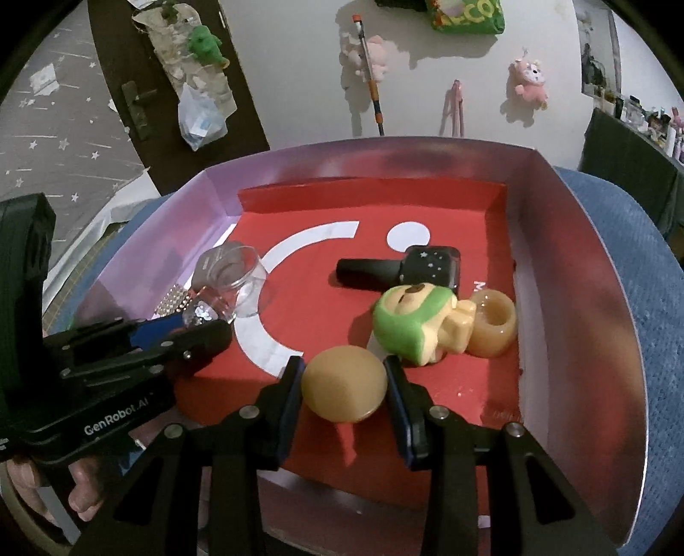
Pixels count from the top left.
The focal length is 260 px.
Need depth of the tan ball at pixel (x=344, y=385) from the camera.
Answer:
10.6 cm
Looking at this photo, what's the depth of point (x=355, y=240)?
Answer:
20.0 cm
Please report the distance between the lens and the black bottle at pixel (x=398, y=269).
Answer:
15.1 cm
